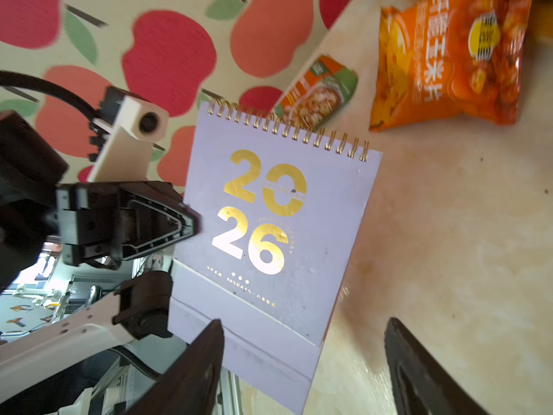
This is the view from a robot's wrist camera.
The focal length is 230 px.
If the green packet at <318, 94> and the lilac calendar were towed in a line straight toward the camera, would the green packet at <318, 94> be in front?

no

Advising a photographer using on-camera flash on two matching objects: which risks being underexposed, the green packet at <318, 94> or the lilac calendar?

the green packet

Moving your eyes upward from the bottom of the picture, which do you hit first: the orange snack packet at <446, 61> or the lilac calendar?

the lilac calendar

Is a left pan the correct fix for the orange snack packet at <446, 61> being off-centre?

no

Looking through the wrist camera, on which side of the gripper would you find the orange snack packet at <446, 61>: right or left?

right

